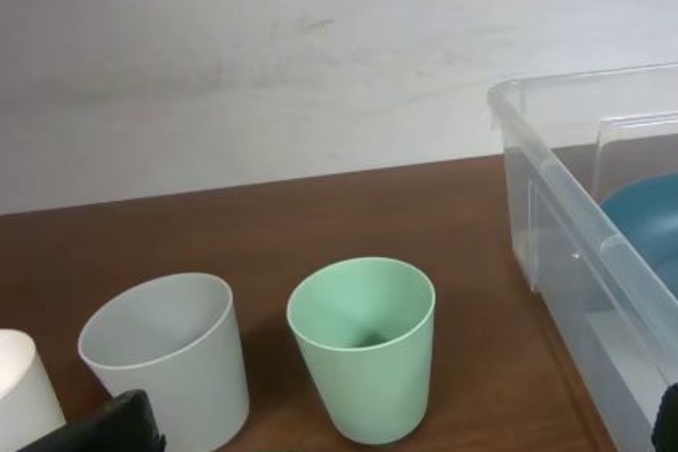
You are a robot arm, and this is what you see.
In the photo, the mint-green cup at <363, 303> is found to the left of the gripper.
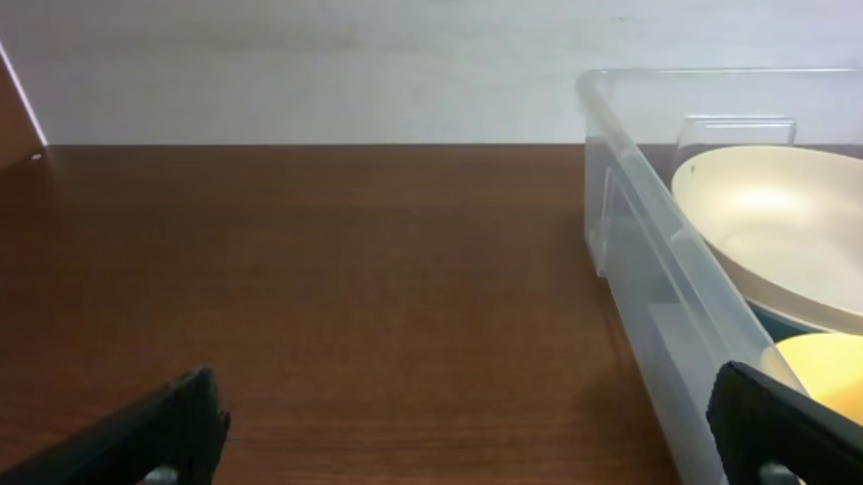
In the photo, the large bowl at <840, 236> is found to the right of the gripper.
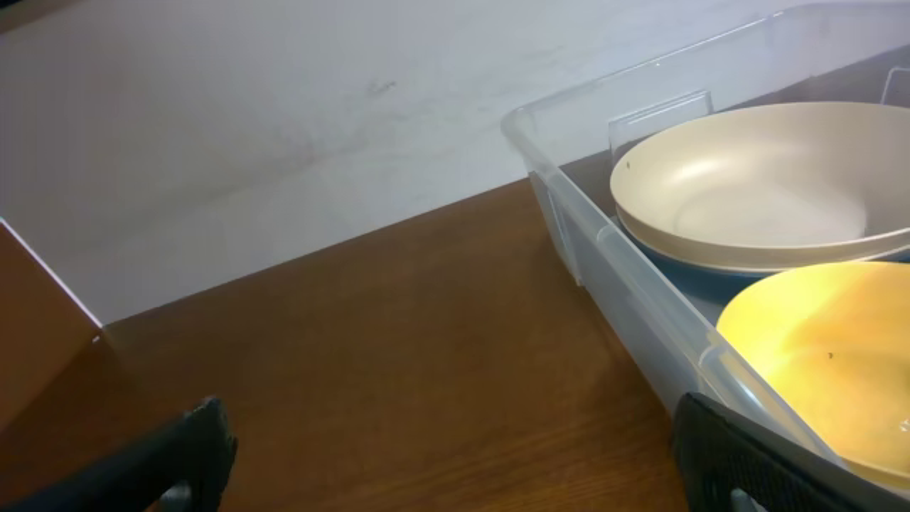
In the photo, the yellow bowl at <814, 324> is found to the right of the gripper.
